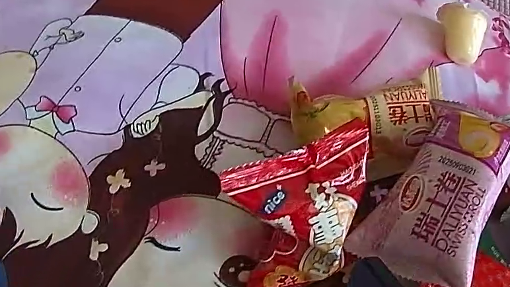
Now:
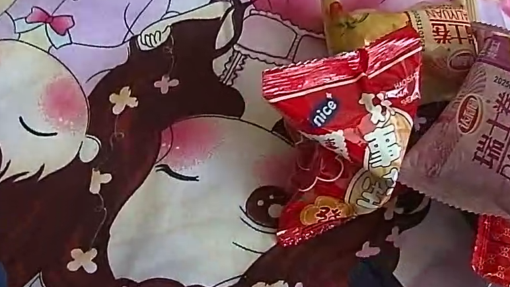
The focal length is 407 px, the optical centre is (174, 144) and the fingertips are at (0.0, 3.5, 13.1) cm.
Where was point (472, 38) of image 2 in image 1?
[429, 115]
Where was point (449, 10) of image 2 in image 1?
[407, 91]
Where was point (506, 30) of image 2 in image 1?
[467, 101]
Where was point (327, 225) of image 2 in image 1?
out of view
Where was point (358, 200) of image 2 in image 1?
[310, 270]
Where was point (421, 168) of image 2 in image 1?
[367, 241]
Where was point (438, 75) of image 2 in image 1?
[394, 152]
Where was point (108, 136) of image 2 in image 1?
[105, 212]
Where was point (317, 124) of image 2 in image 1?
[267, 212]
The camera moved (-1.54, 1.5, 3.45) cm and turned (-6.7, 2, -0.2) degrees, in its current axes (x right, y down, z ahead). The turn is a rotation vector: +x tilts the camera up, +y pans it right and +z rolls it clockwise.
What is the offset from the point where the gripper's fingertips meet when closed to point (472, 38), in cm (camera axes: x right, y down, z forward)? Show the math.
Same point in image 1: (429, 115)
Lens distortion: too large to triangulate
Depth by eye ≈ 15.7 cm
Right of the camera ≈ 14.8 cm
Down from the camera ≈ -5.3 cm
From the fingertips = (right, down, depth) − fingertips = (14.8, -5.3, 15.7) − (0.0, 3.5, 13.1) = (14.8, -8.8, 2.6) cm
Between the fingers? no
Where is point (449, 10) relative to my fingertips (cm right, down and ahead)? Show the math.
Same point in image 1: (407, 91)
Lens distortion: too large to triangulate
Depth by eye ≈ 15.9 cm
Right of the camera ≈ 13.6 cm
Down from the camera ≈ -6.6 cm
From the fingertips = (right, down, depth) − fingertips = (13.6, -6.6, 15.9) − (0.0, 3.5, 13.1) = (13.6, -10.1, 2.8) cm
Between the fingers? no
